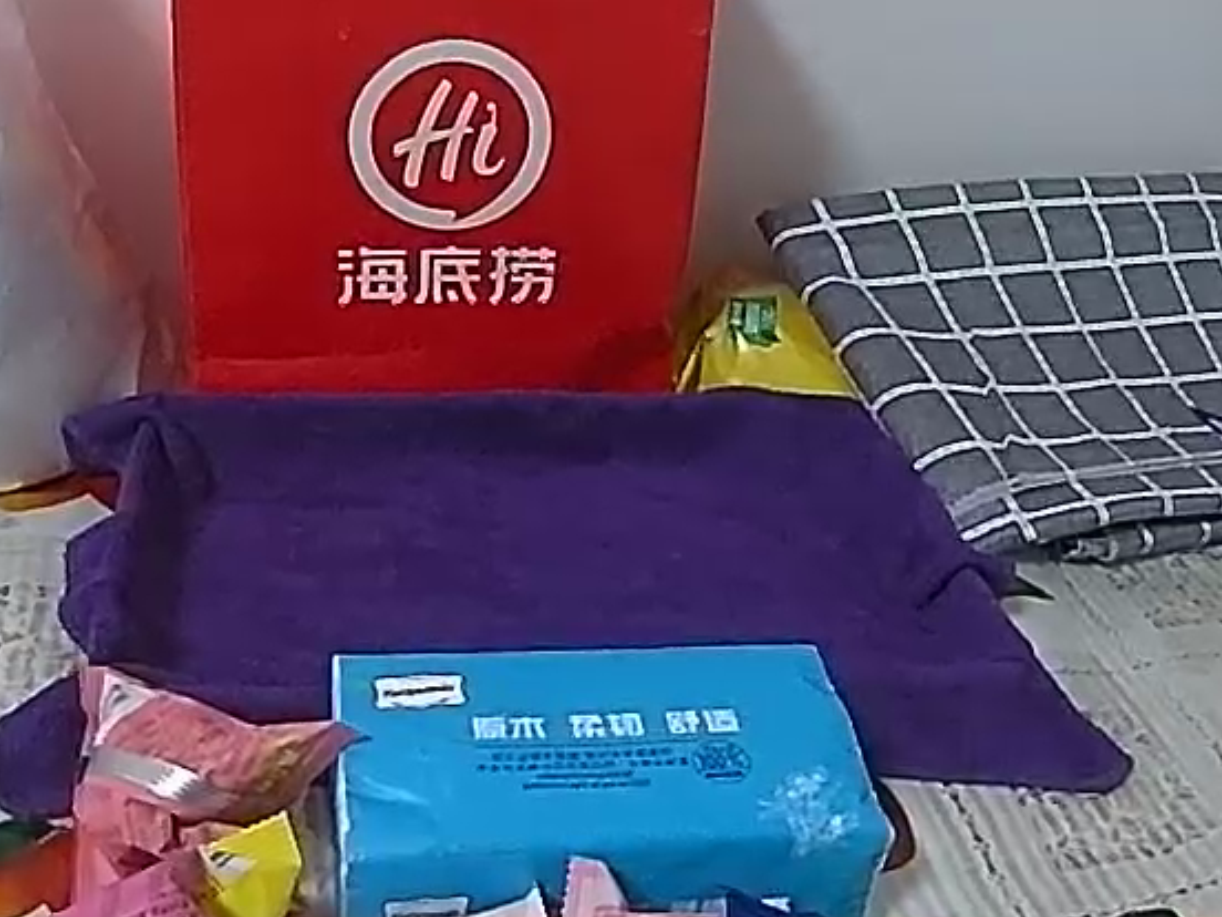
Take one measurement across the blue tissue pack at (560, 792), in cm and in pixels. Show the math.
Real size ≈ 15.3 cm
Edge pixels: (335, 792), (875, 792)
Size in pixels = 875 - 335 = 540 px
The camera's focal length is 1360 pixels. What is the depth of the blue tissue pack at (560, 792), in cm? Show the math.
Depth = focal length · real size / size in pixels = 1360 · 15.3 / 540 = 38.5 cm
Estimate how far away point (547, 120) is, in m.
0.56
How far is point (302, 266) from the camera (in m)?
0.58
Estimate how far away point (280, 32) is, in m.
0.52
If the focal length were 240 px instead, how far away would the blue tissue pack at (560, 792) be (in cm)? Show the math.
Depth = focal length · real size / size in pixels = 240 · 15.3 / 540 = 6.8 cm
